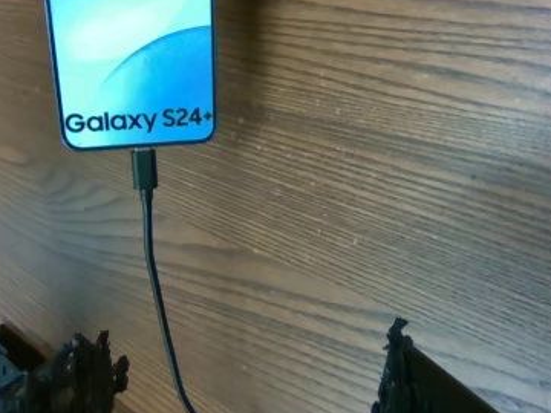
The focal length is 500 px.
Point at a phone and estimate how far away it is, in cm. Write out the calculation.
Pixel: (130, 32)
Edges: (50, 32), (212, 27)
Apparent size = √((212 − 50)² + (32 − 27)²) = 162 px
Physical size ≈ 7.3 cm
Distance = focal length × physical size / apparent size = 500 × 7.3 / 162 = 22.5 cm
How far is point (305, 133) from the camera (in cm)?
27.7
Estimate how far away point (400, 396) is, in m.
0.085
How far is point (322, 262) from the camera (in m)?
0.282
